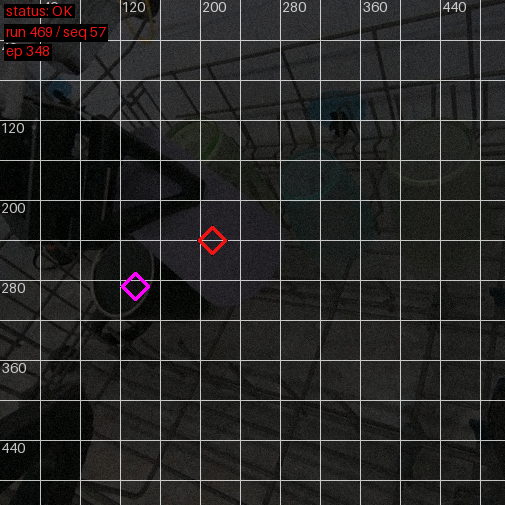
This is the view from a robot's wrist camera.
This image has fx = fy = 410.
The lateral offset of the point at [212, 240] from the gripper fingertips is 5.1 cm to the left.
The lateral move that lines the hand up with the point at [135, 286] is 13.5 cm to the left.
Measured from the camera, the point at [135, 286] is 36.7 cm away.
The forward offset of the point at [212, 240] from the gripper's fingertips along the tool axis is 18.3 cm.
